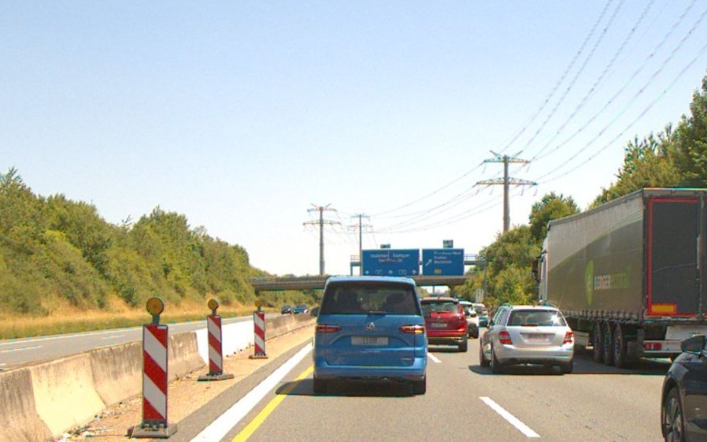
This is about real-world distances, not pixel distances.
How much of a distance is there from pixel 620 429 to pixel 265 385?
8852 millimetres

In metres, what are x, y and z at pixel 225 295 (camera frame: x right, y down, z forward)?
(-2.46, 1.36, 24.63)

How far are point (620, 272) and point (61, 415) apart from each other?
18.2 meters

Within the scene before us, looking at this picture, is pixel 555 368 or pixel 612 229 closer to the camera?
pixel 555 368

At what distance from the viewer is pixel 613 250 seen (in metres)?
31.7

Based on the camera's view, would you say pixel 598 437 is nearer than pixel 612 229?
Yes

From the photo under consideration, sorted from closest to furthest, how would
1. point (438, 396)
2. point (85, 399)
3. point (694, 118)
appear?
point (85, 399)
point (438, 396)
point (694, 118)

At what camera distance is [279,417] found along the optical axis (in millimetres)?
16377

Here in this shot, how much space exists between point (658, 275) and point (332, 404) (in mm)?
11063

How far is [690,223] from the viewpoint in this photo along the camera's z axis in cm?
2716

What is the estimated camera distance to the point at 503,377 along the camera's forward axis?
83.1ft

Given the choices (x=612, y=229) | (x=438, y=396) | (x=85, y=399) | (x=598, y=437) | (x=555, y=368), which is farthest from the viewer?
(x=612, y=229)

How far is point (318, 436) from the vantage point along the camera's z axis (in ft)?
45.9

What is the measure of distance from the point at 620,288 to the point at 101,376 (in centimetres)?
1549

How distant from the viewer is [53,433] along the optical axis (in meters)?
13.4

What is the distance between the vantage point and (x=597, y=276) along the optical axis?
3275 centimetres

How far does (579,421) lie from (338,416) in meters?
3.14

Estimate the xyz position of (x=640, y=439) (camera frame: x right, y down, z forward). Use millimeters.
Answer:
(3165, 2289, 13779)

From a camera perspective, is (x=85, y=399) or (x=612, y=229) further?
(x=612, y=229)

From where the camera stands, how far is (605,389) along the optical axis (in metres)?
21.9

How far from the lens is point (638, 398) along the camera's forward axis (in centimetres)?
1996

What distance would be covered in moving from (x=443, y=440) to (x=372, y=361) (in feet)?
20.6

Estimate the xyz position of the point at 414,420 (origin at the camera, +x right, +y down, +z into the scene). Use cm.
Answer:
(77, 242, 1609)
